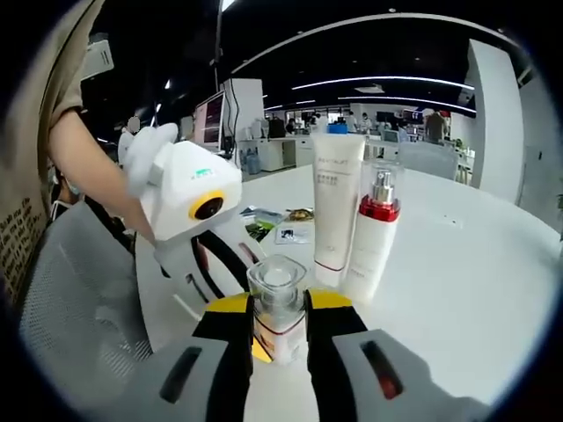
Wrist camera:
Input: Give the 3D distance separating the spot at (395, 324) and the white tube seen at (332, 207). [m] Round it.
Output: approx 0.16 m
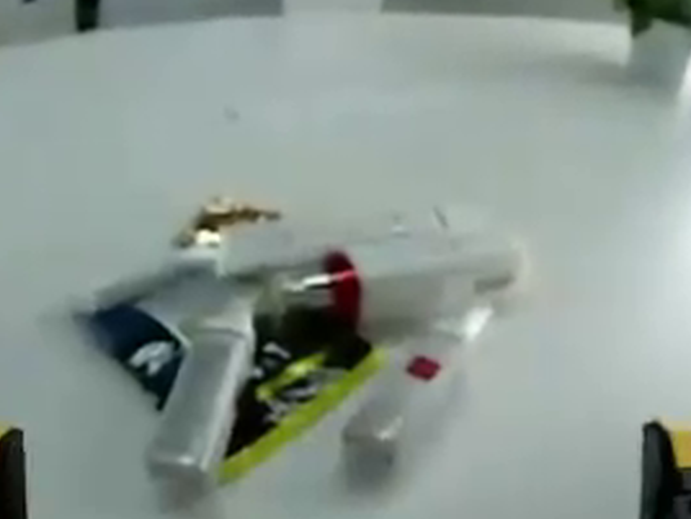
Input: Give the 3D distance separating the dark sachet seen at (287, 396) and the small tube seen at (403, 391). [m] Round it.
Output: approx 0.06 m
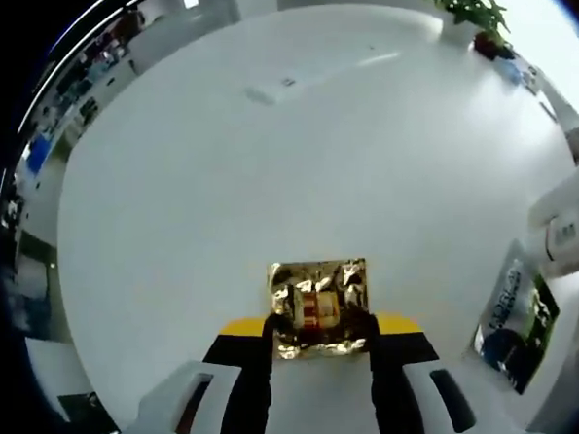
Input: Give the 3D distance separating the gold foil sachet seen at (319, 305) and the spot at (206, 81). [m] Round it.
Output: approx 0.34 m
